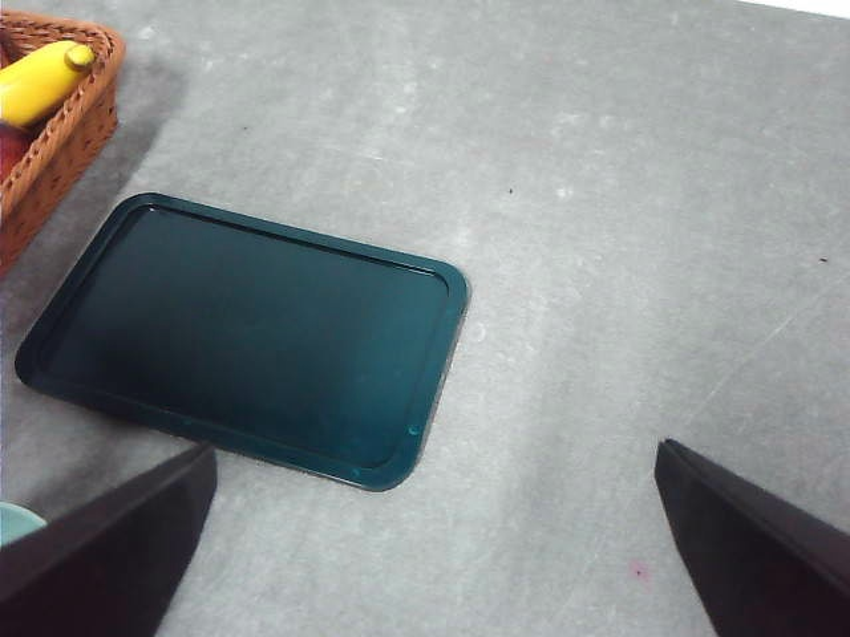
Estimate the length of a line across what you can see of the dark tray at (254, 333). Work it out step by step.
Physical size ≈ 27.3 cm
Edges: (65, 280), (442, 386)
Size in the image = √((442 - 65)² + (386 - 280)²) = 392 px
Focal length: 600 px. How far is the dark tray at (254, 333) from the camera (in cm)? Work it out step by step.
Distance = focal length · physical size / size in the image = 600 · 27.3 / 392 = 41.8 cm
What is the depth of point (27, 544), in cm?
8.3
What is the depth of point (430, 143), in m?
0.489
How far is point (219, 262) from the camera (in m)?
0.428
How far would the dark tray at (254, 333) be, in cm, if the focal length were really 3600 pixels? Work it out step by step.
Distance = focal length · physical size / size in the image = 3600 · 27.3 / 392 = 250.7 cm
